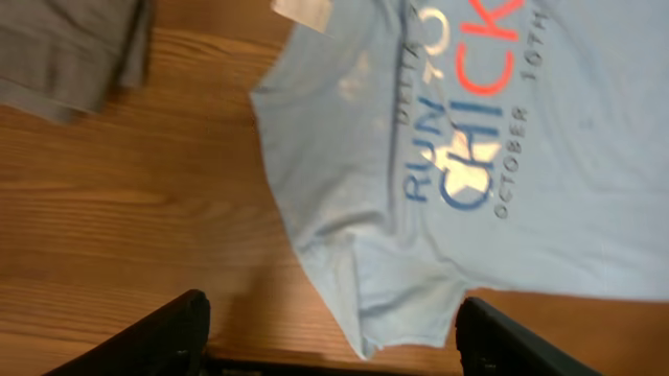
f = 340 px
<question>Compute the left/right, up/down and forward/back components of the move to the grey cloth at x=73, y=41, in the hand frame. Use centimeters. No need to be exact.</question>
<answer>left 19cm, up 6cm and forward 19cm</answer>
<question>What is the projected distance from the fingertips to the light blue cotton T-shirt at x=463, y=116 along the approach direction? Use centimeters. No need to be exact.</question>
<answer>27cm</answer>
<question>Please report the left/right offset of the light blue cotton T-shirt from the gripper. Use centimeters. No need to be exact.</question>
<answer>right 13cm</answer>
